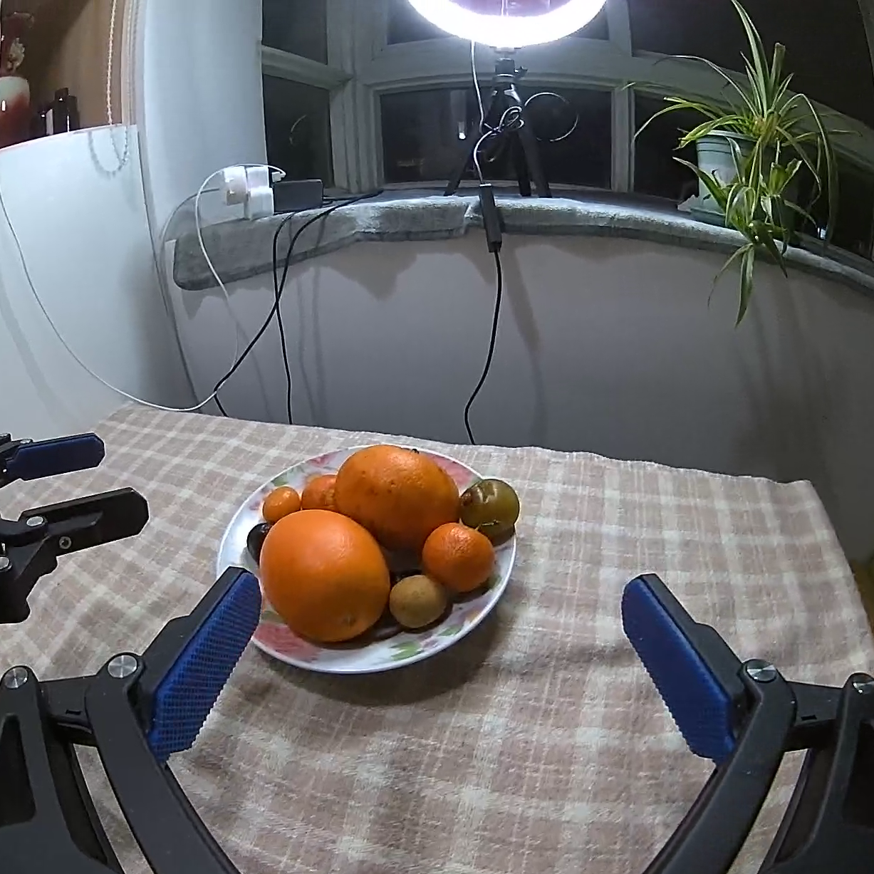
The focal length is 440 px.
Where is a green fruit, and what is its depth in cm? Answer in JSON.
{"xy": [488, 506], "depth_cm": 23.5}
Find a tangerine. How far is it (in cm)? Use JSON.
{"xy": [326, 580], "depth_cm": 18.7}
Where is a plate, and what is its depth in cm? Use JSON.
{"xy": [275, 638], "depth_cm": 19.5}
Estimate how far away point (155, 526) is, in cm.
29.9
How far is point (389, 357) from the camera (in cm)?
51.5
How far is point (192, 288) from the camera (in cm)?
51.4
